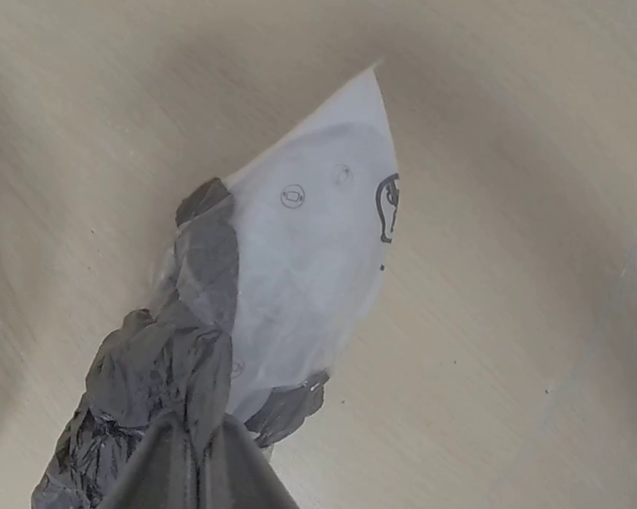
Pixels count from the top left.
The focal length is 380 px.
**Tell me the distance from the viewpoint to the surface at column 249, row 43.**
It's 20.7 centimeters away.

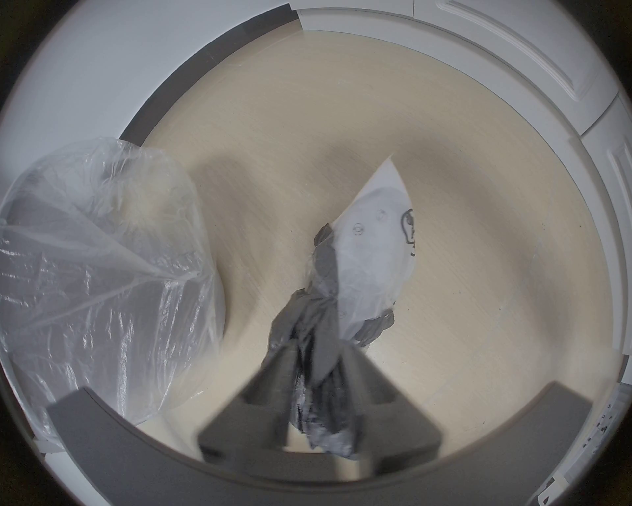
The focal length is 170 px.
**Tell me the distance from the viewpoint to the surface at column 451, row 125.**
It's 17.0 centimeters away.

